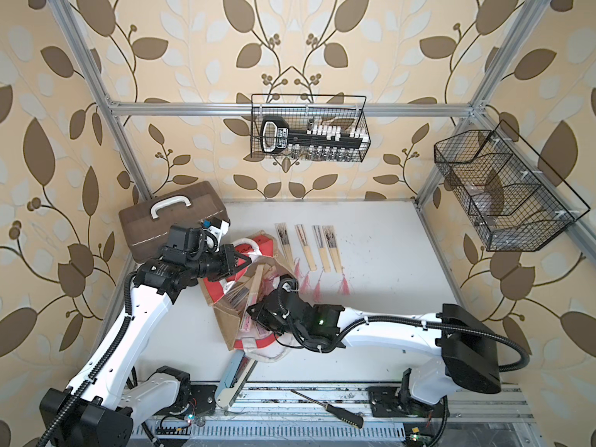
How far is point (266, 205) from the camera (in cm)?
122.1
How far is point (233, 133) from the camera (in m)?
1.015
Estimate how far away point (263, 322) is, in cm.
68.0
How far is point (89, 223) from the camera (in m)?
0.870
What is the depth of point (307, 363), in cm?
81.8
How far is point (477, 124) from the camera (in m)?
0.906
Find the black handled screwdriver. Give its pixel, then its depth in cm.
(351, 418), 71.0 cm
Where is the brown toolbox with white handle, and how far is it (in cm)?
(149, 222), 89.3 cm
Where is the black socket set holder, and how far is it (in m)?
(276, 137), 0.853 m
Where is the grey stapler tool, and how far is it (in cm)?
(241, 368), 78.4 cm
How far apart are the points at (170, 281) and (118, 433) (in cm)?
22.8
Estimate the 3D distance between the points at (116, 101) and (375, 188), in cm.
102.2
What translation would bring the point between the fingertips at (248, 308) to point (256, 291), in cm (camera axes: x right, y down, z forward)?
1.9, -4.1, 2.6
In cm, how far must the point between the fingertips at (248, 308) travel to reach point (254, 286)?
6.8
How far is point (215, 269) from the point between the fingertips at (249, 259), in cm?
11.7
